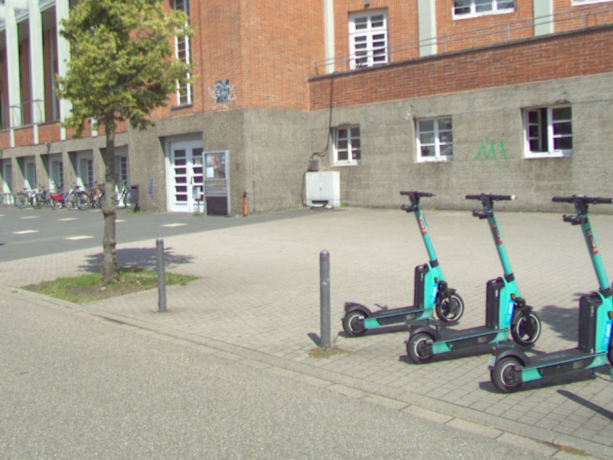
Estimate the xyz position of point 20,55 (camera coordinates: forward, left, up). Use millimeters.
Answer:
(37101, 17632, 10464)

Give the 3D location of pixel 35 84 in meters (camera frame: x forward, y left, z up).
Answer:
(30.89, 13.85, 7.21)

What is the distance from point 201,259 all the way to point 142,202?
1210cm

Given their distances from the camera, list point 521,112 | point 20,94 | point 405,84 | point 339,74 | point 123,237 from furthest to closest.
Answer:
point 20,94, point 339,74, point 405,84, point 521,112, point 123,237

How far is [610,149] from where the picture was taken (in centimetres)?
1479

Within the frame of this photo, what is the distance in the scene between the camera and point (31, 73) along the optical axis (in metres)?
31.0

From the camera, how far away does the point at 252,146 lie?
60.2ft

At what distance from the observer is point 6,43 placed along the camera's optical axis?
107 ft

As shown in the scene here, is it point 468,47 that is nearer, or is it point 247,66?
point 468,47

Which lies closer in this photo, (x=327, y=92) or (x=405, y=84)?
(x=405, y=84)

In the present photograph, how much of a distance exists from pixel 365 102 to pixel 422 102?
1832 millimetres

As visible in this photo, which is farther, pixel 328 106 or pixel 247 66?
pixel 328 106

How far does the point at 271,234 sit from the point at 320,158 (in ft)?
24.4

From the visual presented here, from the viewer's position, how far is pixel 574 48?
15051 mm

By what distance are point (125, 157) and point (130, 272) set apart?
18896mm

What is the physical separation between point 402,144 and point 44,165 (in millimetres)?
20887

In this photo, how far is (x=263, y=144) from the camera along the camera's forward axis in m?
18.8

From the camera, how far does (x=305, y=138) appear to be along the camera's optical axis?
2015cm

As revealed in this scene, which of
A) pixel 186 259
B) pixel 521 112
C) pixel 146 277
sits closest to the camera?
pixel 146 277

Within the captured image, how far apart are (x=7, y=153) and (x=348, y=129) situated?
74.8 feet

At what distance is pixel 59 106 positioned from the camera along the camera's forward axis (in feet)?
95.8

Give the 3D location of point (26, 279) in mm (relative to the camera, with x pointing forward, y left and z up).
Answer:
(9015, 4104, -724)

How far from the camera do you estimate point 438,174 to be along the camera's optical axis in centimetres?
1754
